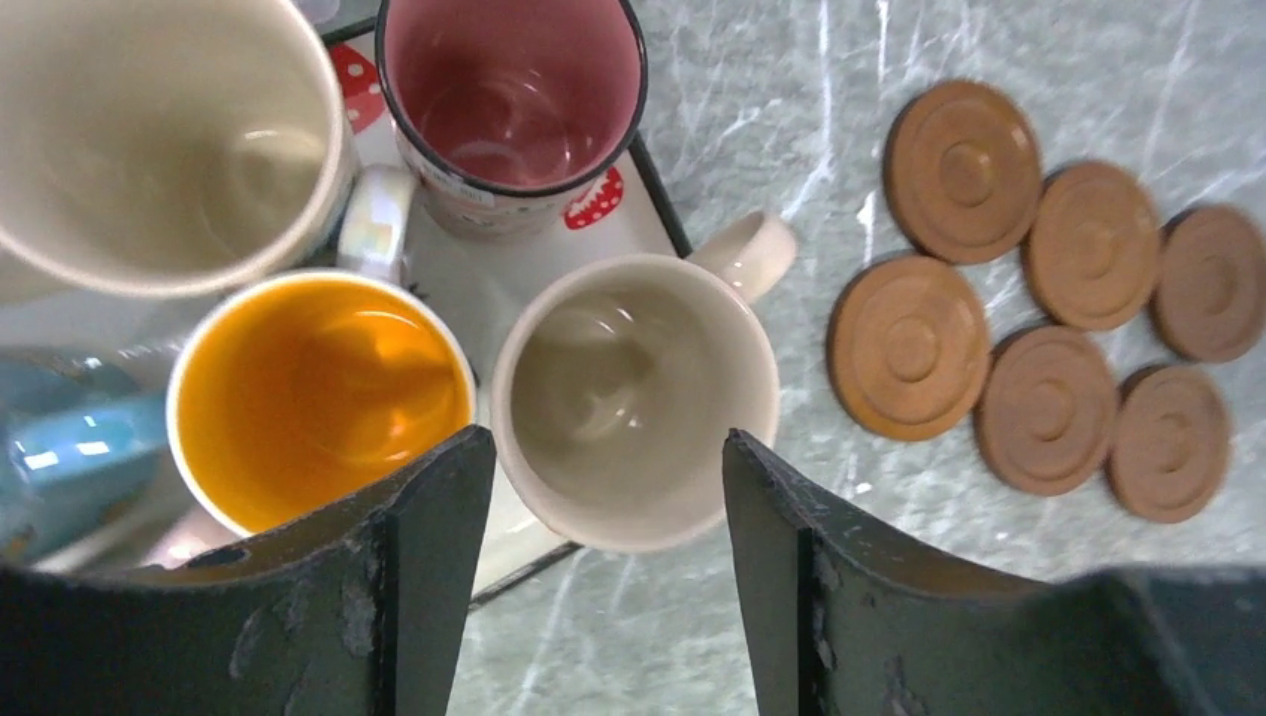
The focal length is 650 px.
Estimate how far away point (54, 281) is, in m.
0.208
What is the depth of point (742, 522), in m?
0.121
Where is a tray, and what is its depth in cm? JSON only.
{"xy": [476, 279], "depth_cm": 31.8}
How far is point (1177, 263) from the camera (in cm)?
43.3
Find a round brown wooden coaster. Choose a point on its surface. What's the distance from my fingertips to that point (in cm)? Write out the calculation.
Where the fingertips would meet: at (604, 437), depth ≈ 14.9 cm
Round brown wooden coaster: at (1092, 252), depth ≈ 41.6 cm
Forward = object depth − fingertip depth = 41.6 − 14.9 = 26.7 cm
Right of the fingertips ≈ 30.7 cm
Down from the fingertips ≈ -8.9 cm
Total distance = √(forward² + right² + down²) = √(26.7² + 30.7² + (-8.9)²) = 41.6 cm
